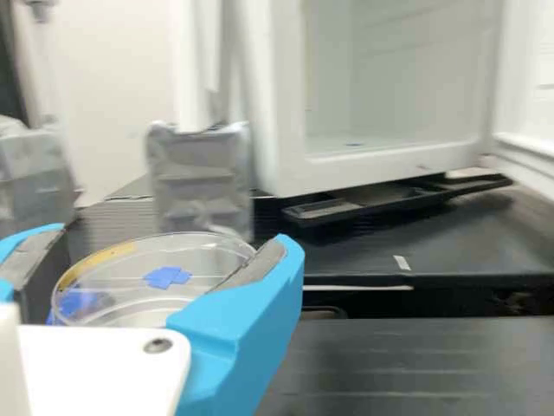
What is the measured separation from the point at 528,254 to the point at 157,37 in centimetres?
122.3

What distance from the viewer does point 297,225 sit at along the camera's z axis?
42.4 cm

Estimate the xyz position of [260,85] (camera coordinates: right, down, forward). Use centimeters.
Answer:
(-2.0, -12.1, 37.5)

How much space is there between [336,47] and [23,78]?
3.842 feet

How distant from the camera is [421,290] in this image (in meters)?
0.303

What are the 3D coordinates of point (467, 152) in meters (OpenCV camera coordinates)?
(0.248, -0.073, 0.506)

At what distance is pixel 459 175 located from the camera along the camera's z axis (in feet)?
1.728

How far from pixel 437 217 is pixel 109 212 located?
42.8cm

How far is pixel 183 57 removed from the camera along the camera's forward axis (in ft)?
1.106

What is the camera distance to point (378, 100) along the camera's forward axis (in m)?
0.661

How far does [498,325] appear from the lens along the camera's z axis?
0.223 m

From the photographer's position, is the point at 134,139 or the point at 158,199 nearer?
the point at 158,199

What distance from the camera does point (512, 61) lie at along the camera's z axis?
44.0 centimetres

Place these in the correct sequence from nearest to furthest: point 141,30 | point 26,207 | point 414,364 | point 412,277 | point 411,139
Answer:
point 414,364, point 412,277, point 26,207, point 411,139, point 141,30

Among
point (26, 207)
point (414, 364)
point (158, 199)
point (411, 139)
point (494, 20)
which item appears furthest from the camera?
point (411, 139)

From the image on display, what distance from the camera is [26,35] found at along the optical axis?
1.273 metres

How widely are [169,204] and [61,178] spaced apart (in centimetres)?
18.6

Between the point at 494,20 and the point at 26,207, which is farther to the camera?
the point at 494,20

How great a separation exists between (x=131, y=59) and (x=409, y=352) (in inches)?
51.21

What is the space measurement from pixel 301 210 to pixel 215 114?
0.145 m

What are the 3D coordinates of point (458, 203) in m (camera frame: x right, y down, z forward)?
(0.223, -0.006, 0.478)

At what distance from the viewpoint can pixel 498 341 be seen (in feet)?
0.686

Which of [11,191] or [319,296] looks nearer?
[319,296]
